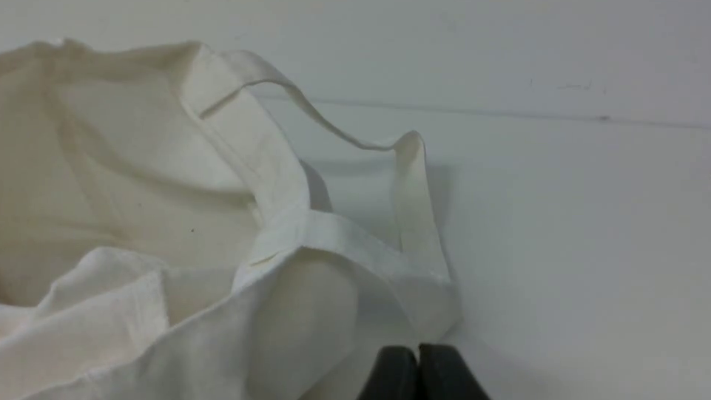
depth at the surface at (201, 24) (cm) = 57.6
the surface at (692, 333) depth from viewpoint (cm) = 38.7
estimated depth of the surface at (692, 210) (cm) = 50.1
the surface at (516, 216) z-depth (cm) = 49.2
estimated depth of the surface at (698, 156) (cm) = 57.4
the surface at (708, 202) z distance from camera (cm) = 51.1
